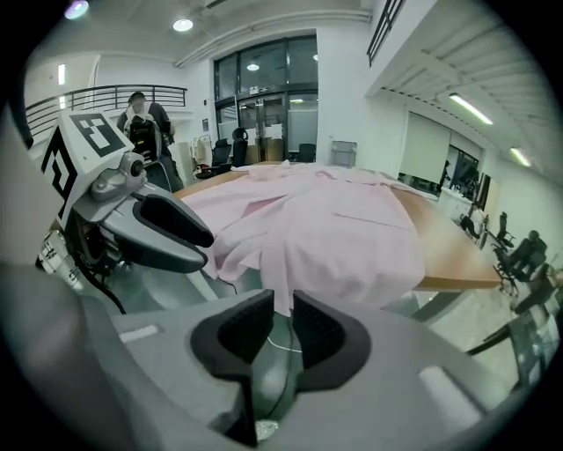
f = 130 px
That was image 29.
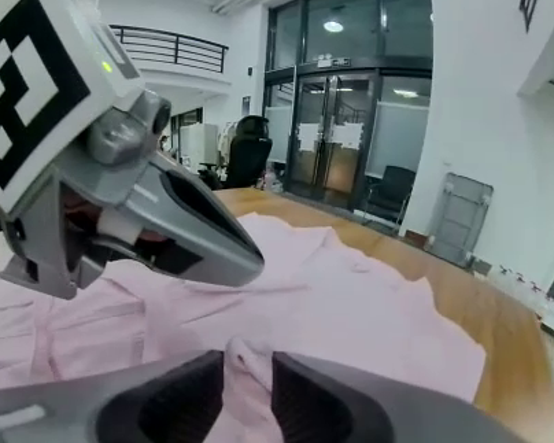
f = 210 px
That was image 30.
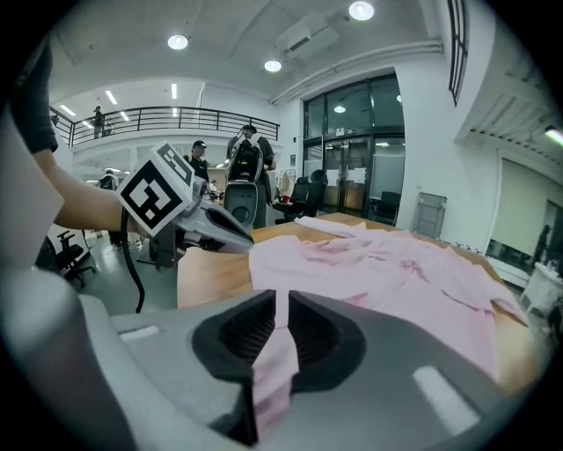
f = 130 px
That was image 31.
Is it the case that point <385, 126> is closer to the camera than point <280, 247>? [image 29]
no
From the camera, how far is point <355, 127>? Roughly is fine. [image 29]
It's roughly 9 ft from the lens.
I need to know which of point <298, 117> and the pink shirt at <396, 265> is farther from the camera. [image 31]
Point <298, 117> is further away.
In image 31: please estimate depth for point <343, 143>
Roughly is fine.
The depth is 12 ft.
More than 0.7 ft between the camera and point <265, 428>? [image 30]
no
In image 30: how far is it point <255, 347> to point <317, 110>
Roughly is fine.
About 15 ft.
